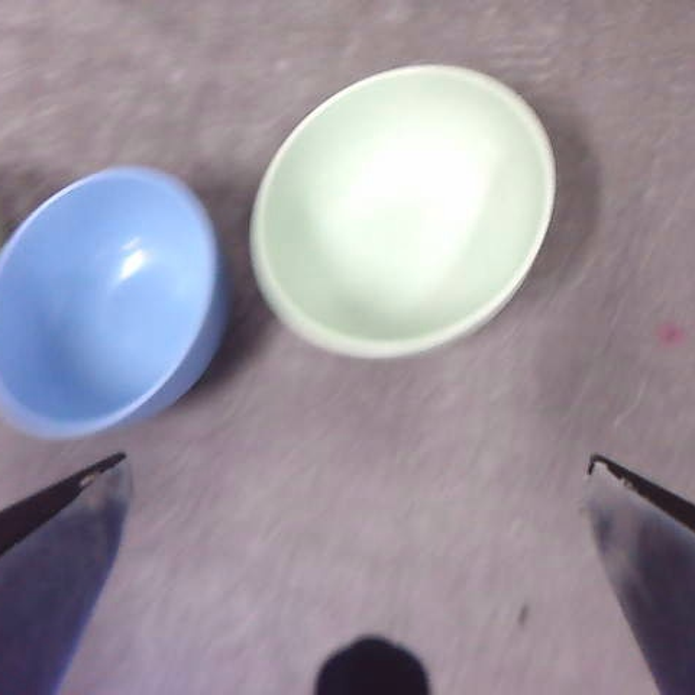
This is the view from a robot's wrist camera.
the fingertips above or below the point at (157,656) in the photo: Above.
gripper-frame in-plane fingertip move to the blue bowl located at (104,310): 6 inches left / 2 inches down.
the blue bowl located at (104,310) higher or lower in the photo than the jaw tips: Higher.
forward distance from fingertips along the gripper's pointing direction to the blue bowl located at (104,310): 10 inches.
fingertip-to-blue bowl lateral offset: 6 inches left.
